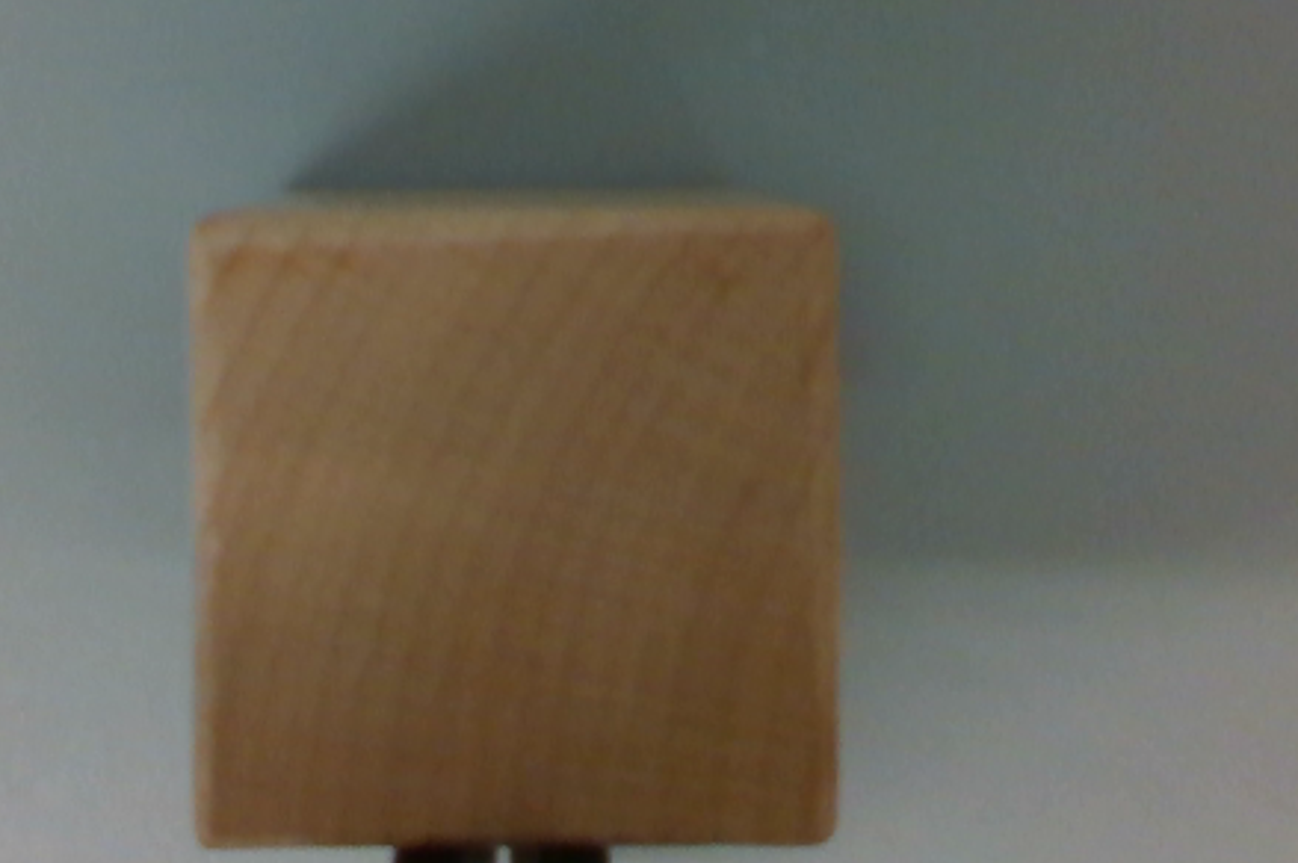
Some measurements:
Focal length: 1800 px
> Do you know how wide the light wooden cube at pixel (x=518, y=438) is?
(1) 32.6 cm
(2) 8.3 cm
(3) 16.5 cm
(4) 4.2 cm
4
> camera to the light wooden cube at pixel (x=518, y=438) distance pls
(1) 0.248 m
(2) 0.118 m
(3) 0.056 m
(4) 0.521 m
2
